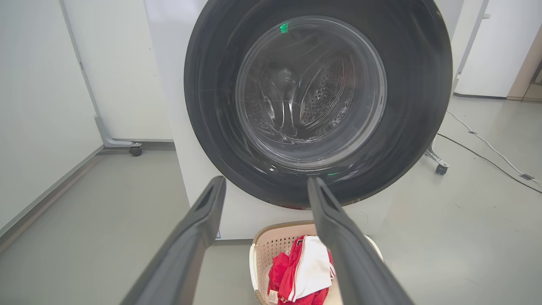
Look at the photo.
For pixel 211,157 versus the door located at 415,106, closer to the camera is the door located at 415,106.
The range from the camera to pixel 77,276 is 53.0 cm.
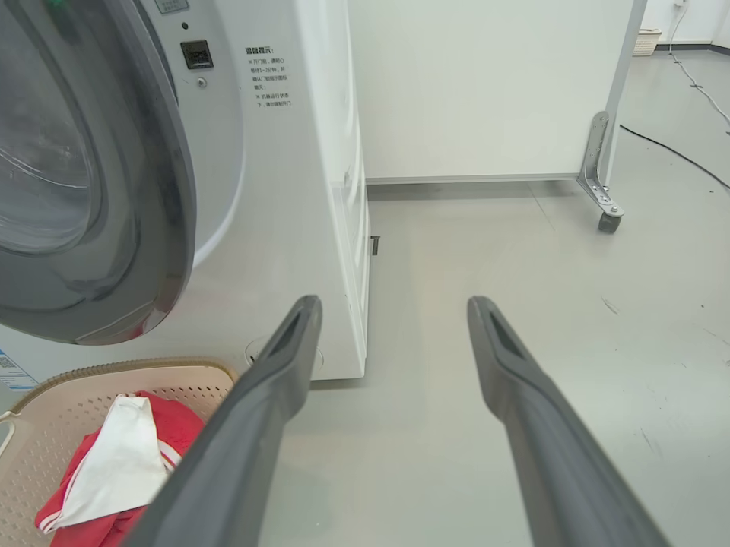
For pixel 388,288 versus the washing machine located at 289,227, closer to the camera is the washing machine located at 289,227.
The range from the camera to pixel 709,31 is 231.9 cm.
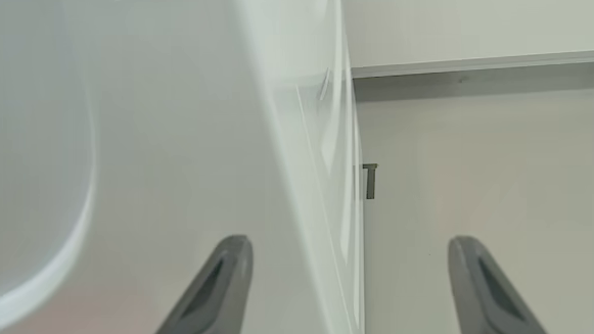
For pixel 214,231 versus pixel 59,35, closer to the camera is pixel 59,35.
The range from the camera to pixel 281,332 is 29.1 cm.
